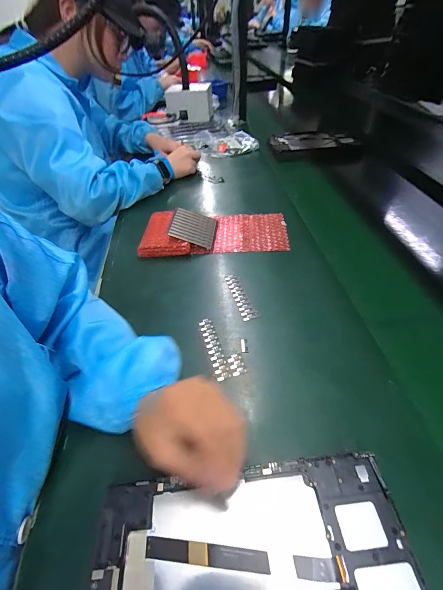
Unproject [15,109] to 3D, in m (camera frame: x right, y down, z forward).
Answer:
(-0.416, -0.375, 0.589)

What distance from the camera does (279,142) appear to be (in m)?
0.821

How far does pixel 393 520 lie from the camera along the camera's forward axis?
22.7cm

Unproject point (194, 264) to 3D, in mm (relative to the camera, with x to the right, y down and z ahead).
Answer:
(-47, -52, 507)

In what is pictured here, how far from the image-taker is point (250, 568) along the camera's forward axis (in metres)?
0.217

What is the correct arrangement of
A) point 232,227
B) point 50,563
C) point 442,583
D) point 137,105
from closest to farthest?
point 442,583
point 50,563
point 232,227
point 137,105

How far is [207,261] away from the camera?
1.667ft

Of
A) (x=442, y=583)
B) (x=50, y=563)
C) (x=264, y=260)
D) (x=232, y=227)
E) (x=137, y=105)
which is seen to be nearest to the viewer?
(x=442, y=583)

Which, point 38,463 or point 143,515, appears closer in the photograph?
point 143,515

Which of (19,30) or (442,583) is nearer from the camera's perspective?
(442,583)

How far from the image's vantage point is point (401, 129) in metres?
1.011

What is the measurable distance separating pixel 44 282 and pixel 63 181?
1.319 feet

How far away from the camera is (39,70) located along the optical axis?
23.76 inches

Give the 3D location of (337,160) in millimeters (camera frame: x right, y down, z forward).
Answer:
(320, -371, 804)

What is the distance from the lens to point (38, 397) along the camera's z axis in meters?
0.274

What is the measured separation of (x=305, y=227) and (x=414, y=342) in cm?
27.4

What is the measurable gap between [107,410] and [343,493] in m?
0.224

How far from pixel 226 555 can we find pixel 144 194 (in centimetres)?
63.7

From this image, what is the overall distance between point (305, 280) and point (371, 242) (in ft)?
0.594

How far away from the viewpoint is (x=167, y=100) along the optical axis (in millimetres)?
1059

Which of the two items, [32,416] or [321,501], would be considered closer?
[321,501]

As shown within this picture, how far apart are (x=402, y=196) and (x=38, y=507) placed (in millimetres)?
782

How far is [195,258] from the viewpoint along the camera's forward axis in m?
0.517
